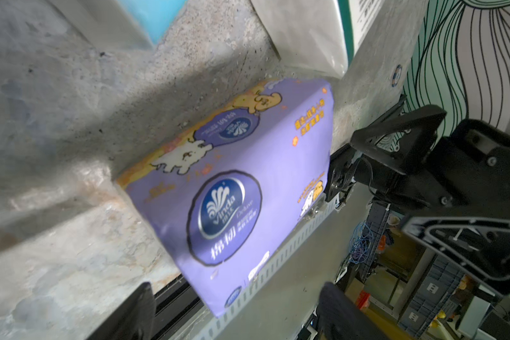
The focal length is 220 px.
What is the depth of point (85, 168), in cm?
11.0
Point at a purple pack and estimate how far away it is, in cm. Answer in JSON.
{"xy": [222, 191], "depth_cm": 10.2}
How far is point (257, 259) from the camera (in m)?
0.131
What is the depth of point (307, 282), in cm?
48.2
